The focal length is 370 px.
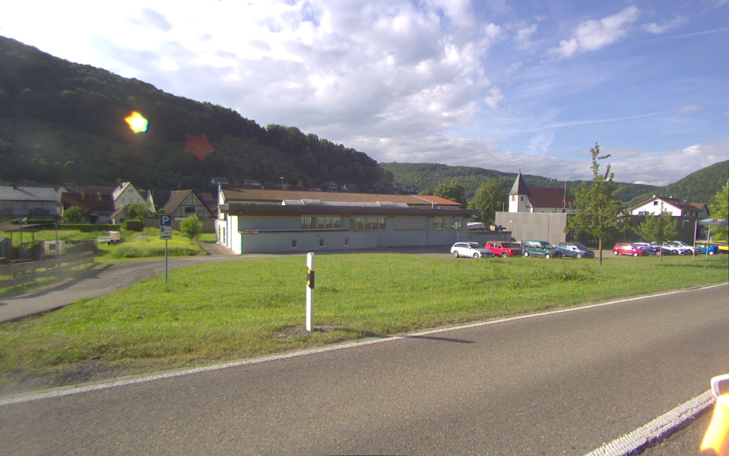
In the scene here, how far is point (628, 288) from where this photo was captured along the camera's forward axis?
990 centimetres

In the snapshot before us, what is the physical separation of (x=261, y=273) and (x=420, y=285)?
8006 millimetres

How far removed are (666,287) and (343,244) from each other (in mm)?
34425

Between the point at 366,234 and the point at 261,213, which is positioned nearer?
the point at 261,213

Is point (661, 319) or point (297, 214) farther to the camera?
point (297, 214)

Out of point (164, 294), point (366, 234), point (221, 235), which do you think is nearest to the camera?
point (164, 294)

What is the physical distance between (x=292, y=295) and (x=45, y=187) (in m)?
94.6

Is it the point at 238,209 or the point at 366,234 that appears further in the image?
the point at 366,234

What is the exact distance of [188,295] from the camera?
9.96 meters

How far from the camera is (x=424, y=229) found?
49663 mm

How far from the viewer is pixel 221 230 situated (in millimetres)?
52426

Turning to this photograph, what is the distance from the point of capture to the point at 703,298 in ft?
27.8

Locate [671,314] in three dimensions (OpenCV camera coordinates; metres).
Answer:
(5.54, 1.45, 6.80)

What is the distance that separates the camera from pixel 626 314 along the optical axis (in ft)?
22.0

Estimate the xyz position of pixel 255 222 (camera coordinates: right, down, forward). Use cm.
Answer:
(-1205, -90, 4035)

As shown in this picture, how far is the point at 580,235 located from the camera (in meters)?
59.7

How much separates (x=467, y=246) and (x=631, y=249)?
23314mm

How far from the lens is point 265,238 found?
38201 millimetres

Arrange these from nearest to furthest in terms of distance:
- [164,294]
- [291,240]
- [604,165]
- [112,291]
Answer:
[164,294] → [112,291] → [604,165] → [291,240]

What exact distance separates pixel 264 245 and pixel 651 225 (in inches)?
1332

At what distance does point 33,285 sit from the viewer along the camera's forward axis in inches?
537

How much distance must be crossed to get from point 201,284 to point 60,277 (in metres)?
8.56

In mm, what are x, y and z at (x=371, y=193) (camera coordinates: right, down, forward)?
(848, -6660, 70432)
